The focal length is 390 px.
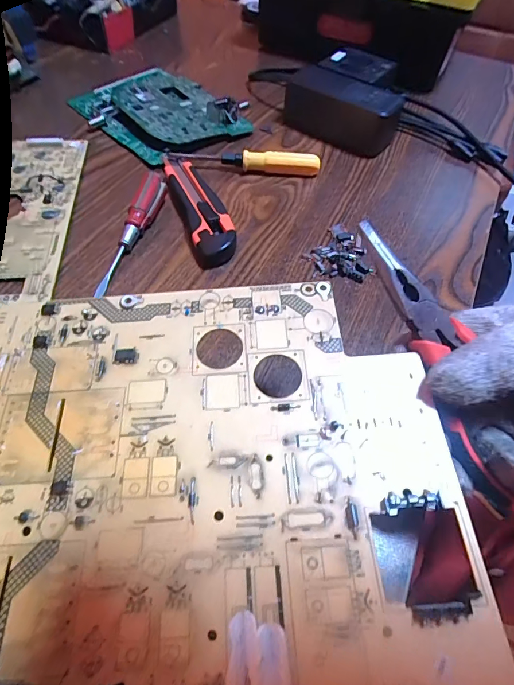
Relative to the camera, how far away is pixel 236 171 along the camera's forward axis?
0.424m

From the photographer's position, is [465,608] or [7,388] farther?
[7,388]

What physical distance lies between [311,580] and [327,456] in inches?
1.91

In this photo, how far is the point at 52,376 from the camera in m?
0.200

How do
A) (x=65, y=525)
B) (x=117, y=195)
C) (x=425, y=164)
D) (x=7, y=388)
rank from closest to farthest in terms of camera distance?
(x=65, y=525)
(x=7, y=388)
(x=117, y=195)
(x=425, y=164)

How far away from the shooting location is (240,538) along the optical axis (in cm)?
16.1

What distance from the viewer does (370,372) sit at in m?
0.198

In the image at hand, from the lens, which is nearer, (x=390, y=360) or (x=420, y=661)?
(x=420, y=661)

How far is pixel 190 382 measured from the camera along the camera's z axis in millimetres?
197

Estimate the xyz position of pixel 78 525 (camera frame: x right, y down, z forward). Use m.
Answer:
(-0.074, 0.076, 0.164)

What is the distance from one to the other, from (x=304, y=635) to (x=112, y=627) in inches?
2.79

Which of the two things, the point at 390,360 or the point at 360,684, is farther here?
the point at 390,360

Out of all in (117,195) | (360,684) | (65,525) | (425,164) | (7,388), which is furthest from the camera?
(425,164)

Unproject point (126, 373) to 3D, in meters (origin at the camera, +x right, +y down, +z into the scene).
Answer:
(-0.066, 0.016, 0.200)

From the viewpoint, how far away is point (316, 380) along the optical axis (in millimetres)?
196

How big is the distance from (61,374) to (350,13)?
1.988 feet

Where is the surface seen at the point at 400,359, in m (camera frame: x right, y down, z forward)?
(0.073, 0.009, 0.201)

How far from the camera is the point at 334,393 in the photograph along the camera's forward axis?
7.58 inches

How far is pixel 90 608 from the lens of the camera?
149mm

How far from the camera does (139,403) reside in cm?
19.2

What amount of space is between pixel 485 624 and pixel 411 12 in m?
0.620

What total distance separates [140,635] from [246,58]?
0.717 meters

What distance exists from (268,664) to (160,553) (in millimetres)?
55
